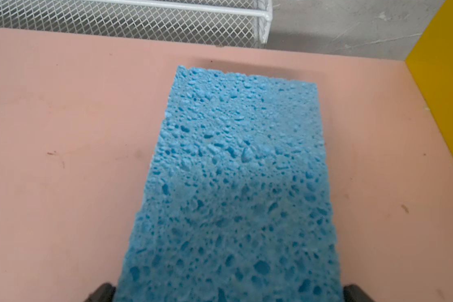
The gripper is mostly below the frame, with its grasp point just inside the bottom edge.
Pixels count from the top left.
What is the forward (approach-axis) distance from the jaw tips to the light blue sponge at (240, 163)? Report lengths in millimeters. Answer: 36
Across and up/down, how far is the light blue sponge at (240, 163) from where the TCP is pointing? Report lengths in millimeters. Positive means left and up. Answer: [-6, 29]
